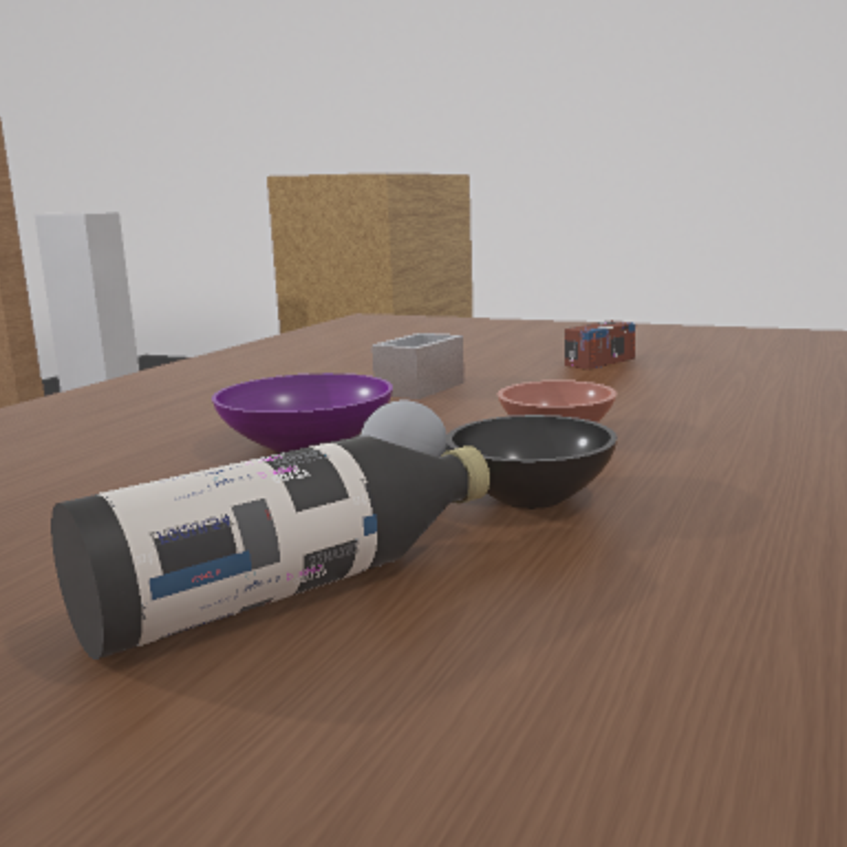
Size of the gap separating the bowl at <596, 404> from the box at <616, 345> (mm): 207
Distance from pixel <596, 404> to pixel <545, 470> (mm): 168
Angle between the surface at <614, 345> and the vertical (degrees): 0
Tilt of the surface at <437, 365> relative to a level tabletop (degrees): 90
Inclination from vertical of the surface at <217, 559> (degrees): 11
